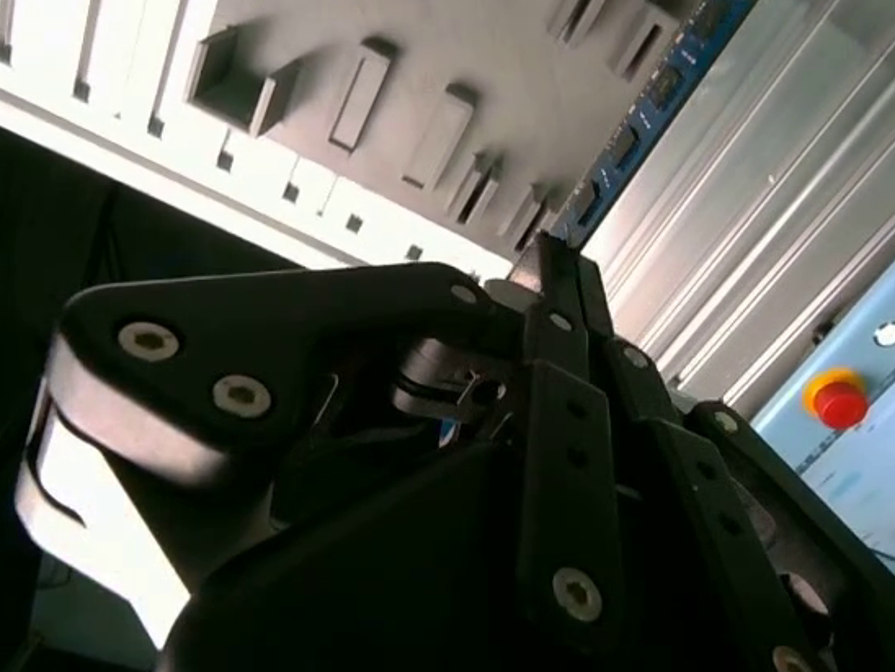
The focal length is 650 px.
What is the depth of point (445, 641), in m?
0.063
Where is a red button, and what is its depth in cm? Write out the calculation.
Location: (838, 404)
Edges: (823, 387), (858, 423)
Apparent size = sqrt((858 - 823)^2 + (423 - 387)^2) = 50 px
Physical size ≈ 3.0 cm
Depth = focal length * physical size / apparent size = 650 * 3.0 / 50 = 39.0 cm
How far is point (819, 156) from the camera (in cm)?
35.8
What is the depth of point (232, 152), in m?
0.366
